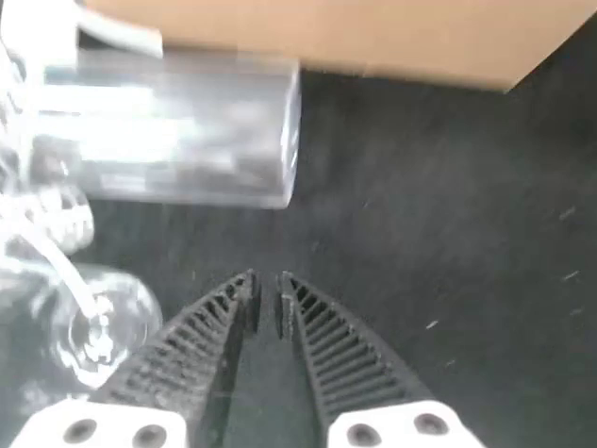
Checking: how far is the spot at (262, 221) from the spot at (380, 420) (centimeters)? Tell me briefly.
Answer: The Euclidean distance from the spot at (262, 221) to the spot at (380, 420) measures 9.5 centimeters.
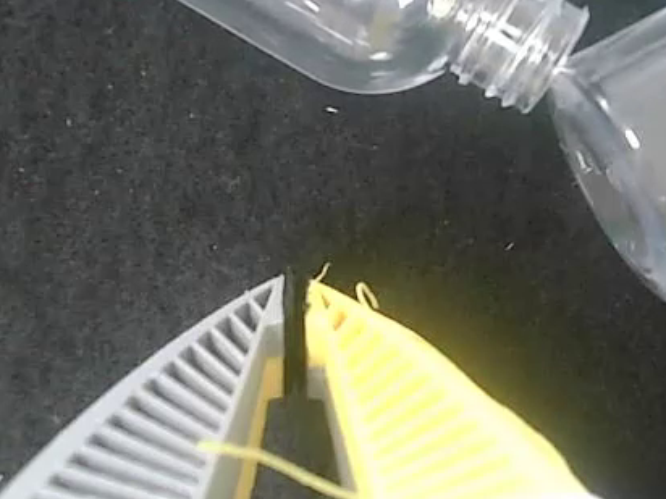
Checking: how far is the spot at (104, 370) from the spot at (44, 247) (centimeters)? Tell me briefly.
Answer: The Euclidean distance from the spot at (104, 370) to the spot at (44, 247) measures 2.9 centimeters.
